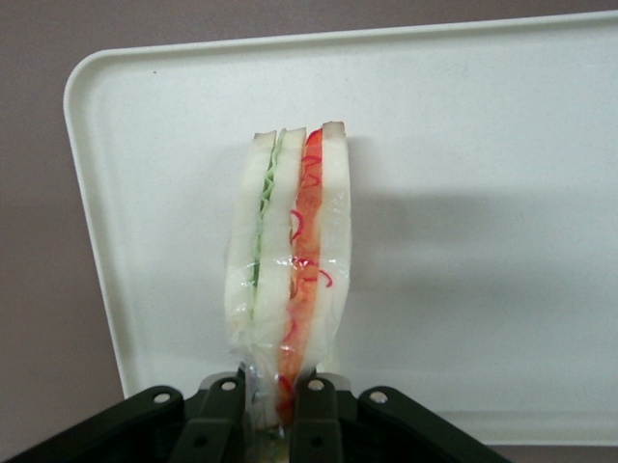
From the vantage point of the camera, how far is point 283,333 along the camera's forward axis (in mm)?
132

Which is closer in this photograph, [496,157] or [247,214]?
[247,214]

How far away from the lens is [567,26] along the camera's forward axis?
0.199 meters

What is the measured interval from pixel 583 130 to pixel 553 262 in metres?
0.080

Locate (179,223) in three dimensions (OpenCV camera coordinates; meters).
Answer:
(-0.086, -0.009, 0.243)

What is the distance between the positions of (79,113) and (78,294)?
12.5 cm

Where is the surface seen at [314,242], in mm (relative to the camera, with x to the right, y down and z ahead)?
(1, 2, 149)

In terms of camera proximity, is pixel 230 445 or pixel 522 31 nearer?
pixel 230 445

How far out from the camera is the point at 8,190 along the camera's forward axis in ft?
0.809

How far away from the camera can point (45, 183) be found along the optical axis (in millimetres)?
244

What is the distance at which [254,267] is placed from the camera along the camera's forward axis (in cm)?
14.7

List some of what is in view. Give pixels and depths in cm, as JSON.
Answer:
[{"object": "sandwich", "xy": [290, 280], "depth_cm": 14.1}]

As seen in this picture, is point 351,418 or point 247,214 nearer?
point 351,418

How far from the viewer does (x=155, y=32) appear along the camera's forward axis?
215 mm

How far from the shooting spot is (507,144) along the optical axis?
0.713ft

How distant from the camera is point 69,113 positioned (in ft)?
0.720

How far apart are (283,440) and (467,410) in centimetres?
19.5

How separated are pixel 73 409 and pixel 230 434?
0.899 feet
